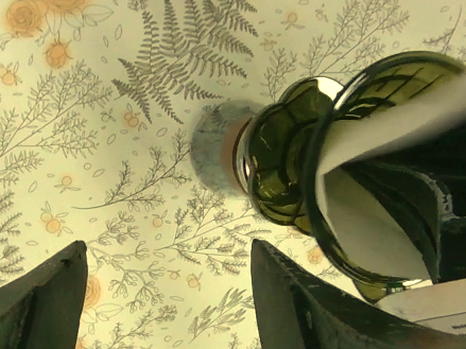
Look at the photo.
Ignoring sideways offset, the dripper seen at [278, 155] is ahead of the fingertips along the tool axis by 8.6 cm.
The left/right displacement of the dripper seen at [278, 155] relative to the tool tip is 6.1 cm to the right.
